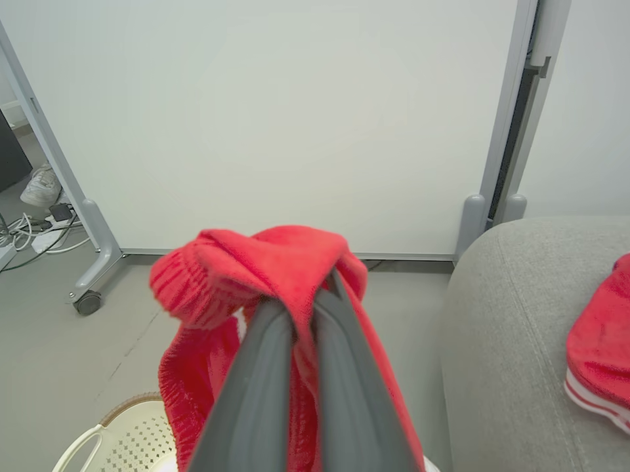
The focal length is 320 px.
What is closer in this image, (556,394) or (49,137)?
(556,394)

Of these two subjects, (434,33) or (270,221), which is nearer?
(434,33)

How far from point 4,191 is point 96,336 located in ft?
4.86

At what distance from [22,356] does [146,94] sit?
2.225 ft

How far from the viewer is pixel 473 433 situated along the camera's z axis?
1.046 feet

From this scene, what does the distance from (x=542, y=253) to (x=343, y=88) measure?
42.2 centimetres

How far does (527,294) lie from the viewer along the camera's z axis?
0.32 m

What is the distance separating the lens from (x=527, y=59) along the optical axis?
52.8 cm

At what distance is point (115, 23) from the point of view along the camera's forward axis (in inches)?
22.26

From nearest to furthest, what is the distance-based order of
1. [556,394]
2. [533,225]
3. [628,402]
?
[628,402] → [556,394] → [533,225]

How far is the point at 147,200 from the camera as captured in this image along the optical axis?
795mm

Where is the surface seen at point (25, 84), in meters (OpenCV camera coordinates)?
(-0.633, -0.333, 0.654)

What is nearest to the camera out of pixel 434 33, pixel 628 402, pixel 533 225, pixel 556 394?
pixel 628 402

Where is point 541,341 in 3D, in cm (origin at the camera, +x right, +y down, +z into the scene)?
(19.6, 9.2, 27.7)

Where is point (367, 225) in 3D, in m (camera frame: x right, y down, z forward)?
(0.122, -0.025, 0.752)

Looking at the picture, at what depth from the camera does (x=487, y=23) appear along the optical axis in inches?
19.65

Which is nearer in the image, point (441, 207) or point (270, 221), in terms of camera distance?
point (441, 207)

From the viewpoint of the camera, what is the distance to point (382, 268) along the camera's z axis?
0.87 metres

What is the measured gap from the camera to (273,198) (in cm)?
74.3

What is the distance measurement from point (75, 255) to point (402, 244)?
1.04 metres

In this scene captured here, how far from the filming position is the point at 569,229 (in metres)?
0.38

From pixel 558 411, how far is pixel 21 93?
1034 mm

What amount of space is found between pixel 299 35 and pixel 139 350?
28.66 inches
